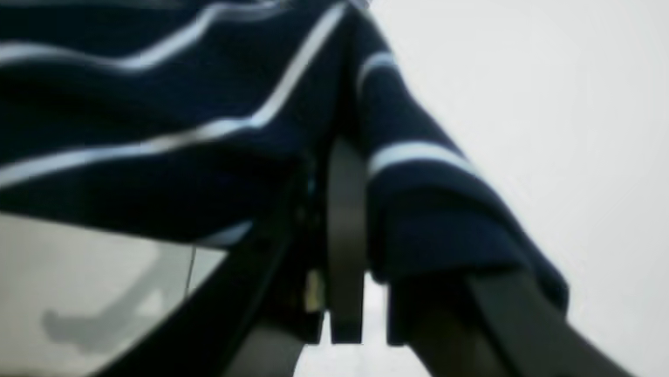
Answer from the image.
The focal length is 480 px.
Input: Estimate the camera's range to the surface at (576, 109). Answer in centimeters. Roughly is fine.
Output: Roughly 27 cm
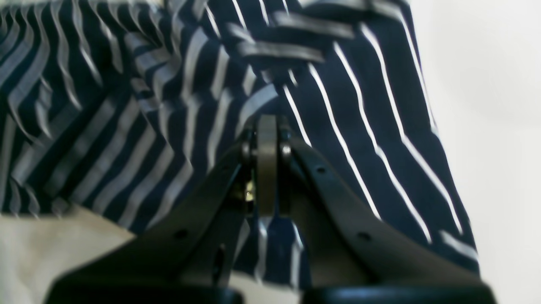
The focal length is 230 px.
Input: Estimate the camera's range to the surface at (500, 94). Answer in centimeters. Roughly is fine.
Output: Roughly 22 cm
